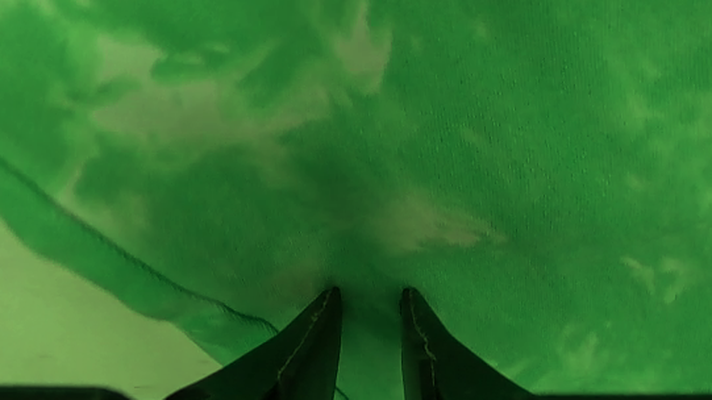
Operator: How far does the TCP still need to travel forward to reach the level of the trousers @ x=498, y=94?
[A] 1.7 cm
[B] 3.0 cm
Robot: [B]
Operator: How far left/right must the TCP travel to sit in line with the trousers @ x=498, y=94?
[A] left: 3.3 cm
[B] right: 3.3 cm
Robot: [B]
